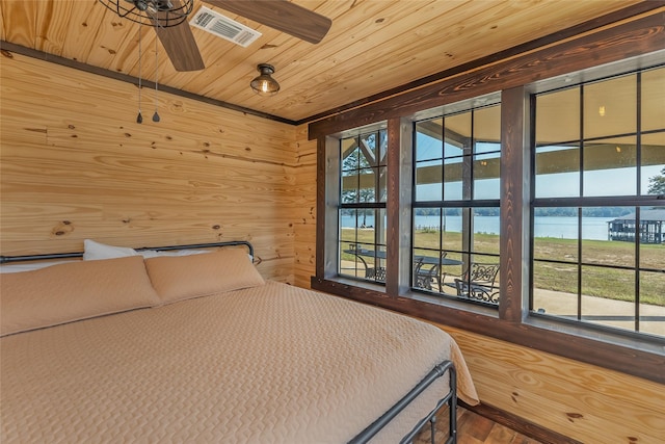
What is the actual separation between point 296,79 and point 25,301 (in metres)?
2.14

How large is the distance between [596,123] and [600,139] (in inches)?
4.0

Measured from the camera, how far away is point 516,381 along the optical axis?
6.16ft

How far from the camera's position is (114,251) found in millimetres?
2113

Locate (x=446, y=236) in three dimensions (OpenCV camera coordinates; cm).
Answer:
(91, 12, 245)

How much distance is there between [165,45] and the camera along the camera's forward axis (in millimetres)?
1447

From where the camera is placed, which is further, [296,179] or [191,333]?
[296,179]

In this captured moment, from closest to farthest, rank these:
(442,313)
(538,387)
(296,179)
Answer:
1. (538,387)
2. (442,313)
3. (296,179)

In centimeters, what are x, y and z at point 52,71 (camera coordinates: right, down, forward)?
(-189, -102, 206)

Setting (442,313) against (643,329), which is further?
(442,313)

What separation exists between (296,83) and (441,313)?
2096mm

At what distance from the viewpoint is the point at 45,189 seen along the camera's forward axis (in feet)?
6.68

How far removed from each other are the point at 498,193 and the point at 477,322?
902mm

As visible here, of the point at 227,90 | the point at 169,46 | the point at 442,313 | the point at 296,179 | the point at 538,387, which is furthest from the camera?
the point at 296,179

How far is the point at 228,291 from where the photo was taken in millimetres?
2229

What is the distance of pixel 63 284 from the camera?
1.64m

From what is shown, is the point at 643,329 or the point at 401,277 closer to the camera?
the point at 643,329

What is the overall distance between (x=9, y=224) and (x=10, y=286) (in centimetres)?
65

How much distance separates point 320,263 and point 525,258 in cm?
183

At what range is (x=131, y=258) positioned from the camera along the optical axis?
6.50 ft

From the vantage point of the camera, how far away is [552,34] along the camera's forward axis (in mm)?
1730

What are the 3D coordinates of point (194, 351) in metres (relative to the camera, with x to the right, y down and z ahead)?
(-0.58, 0.55, 1.28)

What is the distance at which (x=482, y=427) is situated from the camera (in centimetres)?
190
